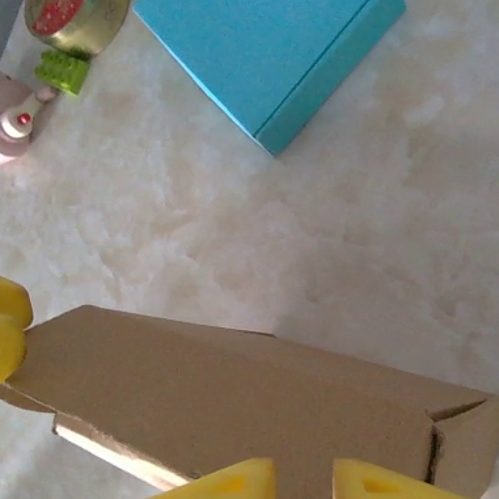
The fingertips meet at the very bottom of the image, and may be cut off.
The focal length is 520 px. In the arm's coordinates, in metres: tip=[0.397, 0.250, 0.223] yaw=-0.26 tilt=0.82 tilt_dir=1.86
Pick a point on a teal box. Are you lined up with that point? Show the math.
Teal box: at (267, 41)
Going straight down, the gripper lands at: (399, 459)
Error right in the picture ~ -0.119 m
Error up in the picture ~ 0.255 m
Picture right, in the arm's axes = (cos(yaw), sin(yaw)) = (cos(-0.26), sin(-0.26)) = (0.966, -0.257)
Picture up, in the arm's axes = (-sin(yaw), cos(yaw)) = (0.257, 0.966)
Move = error right * picture right + error up * picture up = -0.119 * (0.966, -0.257) + 0.255 * (0.257, 0.966) = (-0.049, 0.277) m
Target = tip + move = (0.397, 0.250) + (-0.049, 0.277) = (0.348, 0.527) m
Length of the move = sqrt((-0.049)**2 + 0.277**2) = 0.281 m
Lined up (within 0.02 m)? 0.281 >= 0.02, so no
